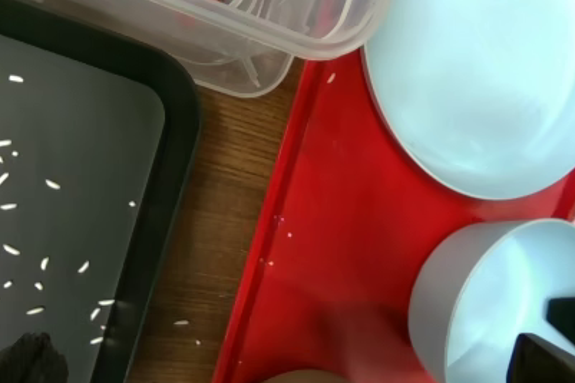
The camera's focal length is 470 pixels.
fingertip line-up move for the pale blue-white bowl at (x=498, y=50):
5 inches right and 1 inch up
gripper advance needed to reach the pale blue-white bowl at (x=498, y=50):
8 inches
